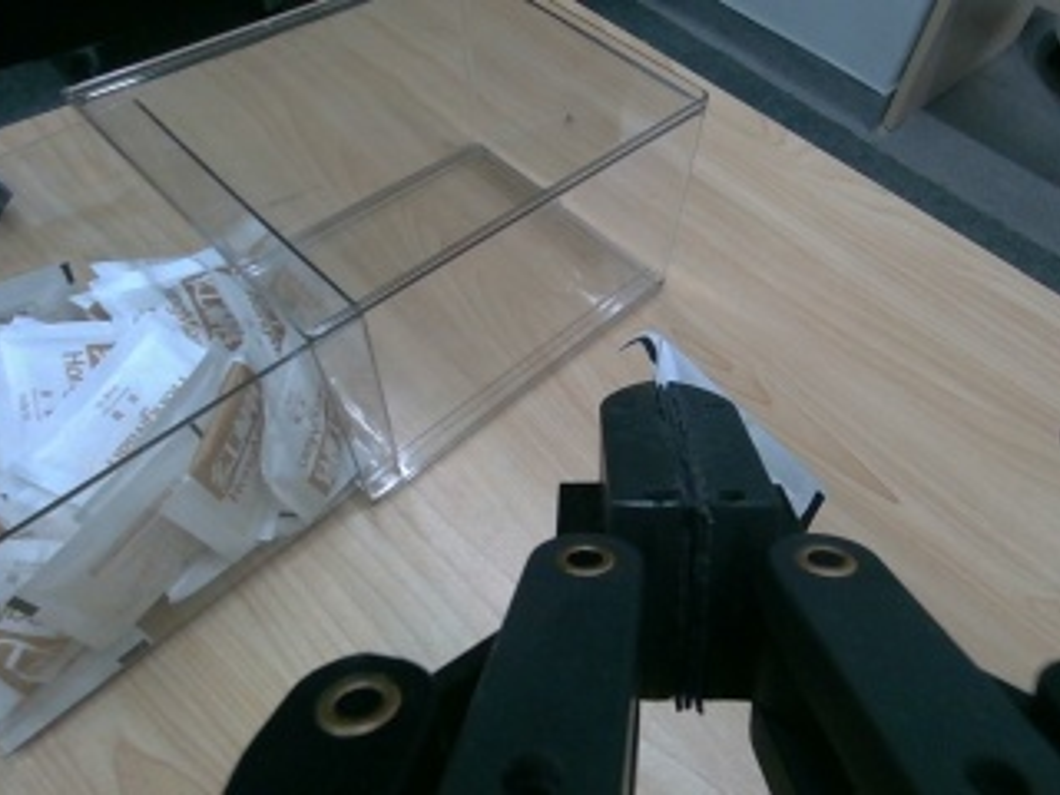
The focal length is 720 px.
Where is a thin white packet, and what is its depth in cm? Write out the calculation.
Pixel: (101, 422)
Endpoints: (42, 486), (182, 335)
Span in pixels = √((182 − 42)² + (486 − 335)²) = 206 px
True span ≈ 6.5 cm
Distance from the camera = focal length × true span ÷ span in pixels = 720 × 6.5 ÷ 206 = 22.7 cm
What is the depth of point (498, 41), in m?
0.366
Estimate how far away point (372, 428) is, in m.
0.263
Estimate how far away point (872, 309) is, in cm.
38.5
